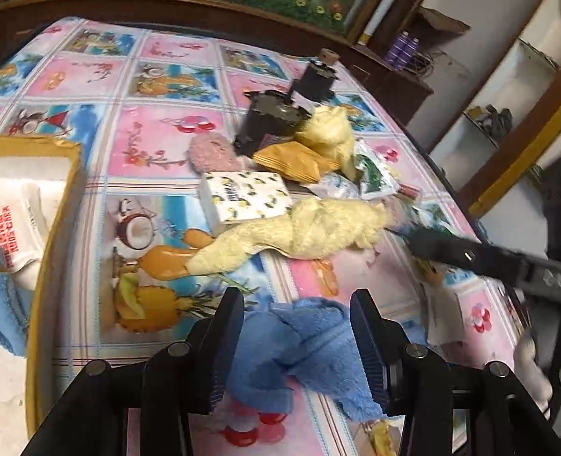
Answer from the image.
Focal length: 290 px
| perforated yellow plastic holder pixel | Not in the image. |
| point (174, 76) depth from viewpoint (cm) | 36.1 |
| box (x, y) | (61, 212) |
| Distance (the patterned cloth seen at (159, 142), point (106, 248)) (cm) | 13.2 |
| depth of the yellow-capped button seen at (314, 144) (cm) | No yellow-capped button visible. |
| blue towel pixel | (299, 352) |
